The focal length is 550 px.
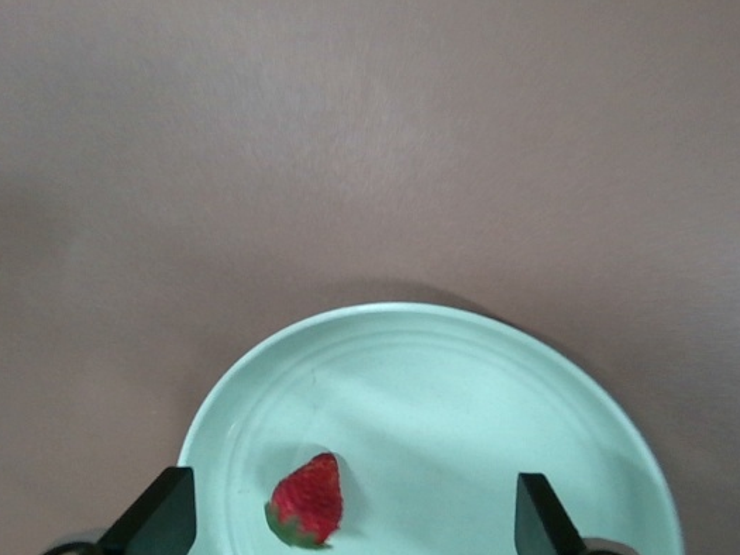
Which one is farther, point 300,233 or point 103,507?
point 103,507

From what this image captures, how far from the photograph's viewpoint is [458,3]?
0.208 m

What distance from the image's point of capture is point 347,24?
0.219 m

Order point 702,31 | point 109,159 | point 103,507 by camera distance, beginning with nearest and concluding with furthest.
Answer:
point 702,31 → point 109,159 → point 103,507

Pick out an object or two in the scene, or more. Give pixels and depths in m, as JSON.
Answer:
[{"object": "plate", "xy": [499, 403], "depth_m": 0.215}, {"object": "strawberry", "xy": [309, 497], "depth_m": 0.224}]

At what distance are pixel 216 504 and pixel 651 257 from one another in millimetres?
208

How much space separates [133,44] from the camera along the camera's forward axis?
0.241m

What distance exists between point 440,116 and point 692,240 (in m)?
0.105

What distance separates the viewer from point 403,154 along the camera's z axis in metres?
0.219

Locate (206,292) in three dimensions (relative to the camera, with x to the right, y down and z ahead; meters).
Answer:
(-0.073, 0.007, 0.246)

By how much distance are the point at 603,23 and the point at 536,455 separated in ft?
0.543

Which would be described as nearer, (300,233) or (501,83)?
(501,83)

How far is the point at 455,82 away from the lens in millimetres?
211

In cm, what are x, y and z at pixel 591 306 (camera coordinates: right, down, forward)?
(8.6, 1.1, 20.7)

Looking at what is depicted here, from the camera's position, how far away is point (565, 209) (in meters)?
0.206

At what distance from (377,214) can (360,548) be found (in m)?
0.146

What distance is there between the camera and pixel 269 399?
0.769 feet

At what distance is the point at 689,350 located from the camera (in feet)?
0.658
